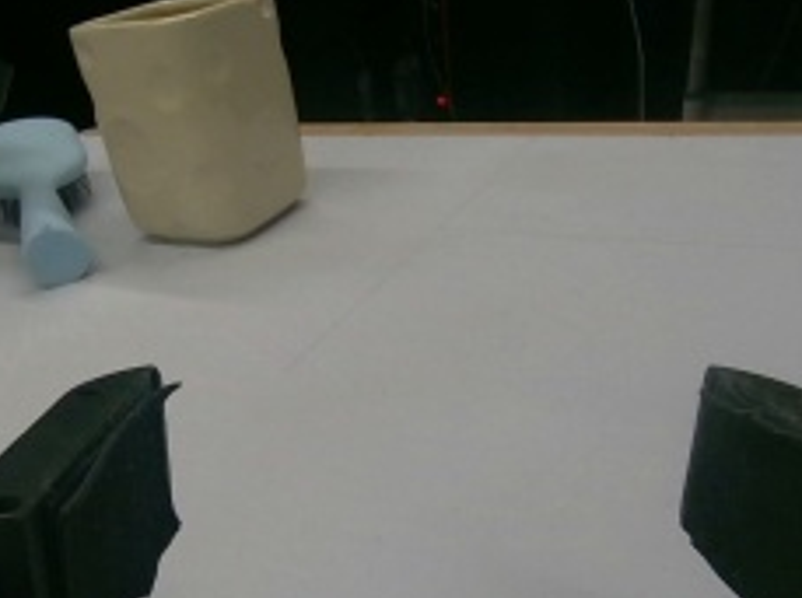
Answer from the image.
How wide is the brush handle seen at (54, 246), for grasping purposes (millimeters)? 27 millimeters
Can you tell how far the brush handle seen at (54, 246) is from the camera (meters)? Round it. 0.37 meters
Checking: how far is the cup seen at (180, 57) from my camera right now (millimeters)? 333 millimeters
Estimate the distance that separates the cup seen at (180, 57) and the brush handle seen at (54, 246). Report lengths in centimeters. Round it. 11 centimeters
